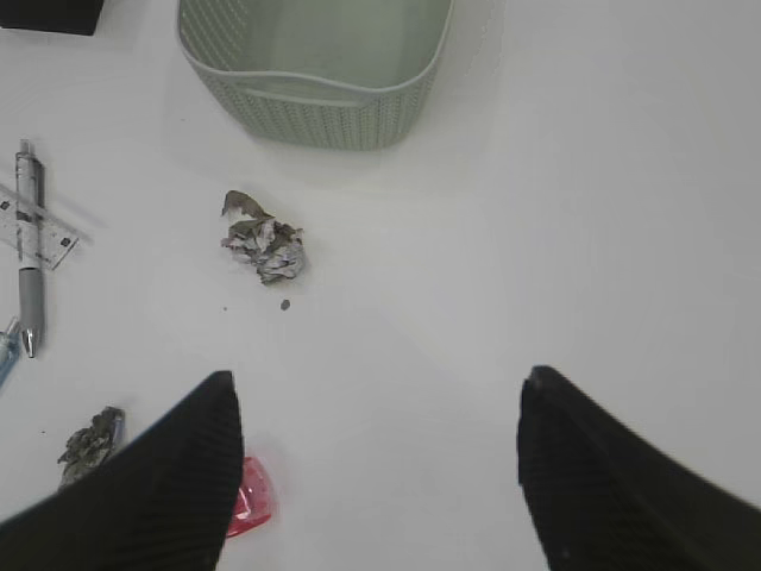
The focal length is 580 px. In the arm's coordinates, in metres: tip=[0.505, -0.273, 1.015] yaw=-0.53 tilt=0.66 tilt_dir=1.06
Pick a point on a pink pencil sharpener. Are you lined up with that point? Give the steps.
Pink pencil sharpener: pixel (251, 501)
Where the gripper would land if it went straight down: (375, 396)
Gap right in the picture: about -0.068 m
Gap up in the picture: about -0.055 m
Picture right, in the arm's axes = (cos(yaw), sin(yaw)) = (cos(-0.53), sin(-0.53)) = (0.863, -0.506)
Picture up, in the arm's axes = (-sin(yaw), cos(yaw)) = (0.506, 0.863)
Move = gap right * picture right + gap up * picture up = -0.068 * (0.863, -0.506) + (-0.055) * (0.506, 0.863) = (-0.087, -0.013) m
New position = tip + move = (0.505, -0.273) + (-0.087, -0.013) = (0.418, -0.286) m
Length of the move = sqrt((-0.087)^2 + (-0.013)^2) = 0.088 m
Lined up (within 0.02 m)? 0.088 >= 0.02, so no
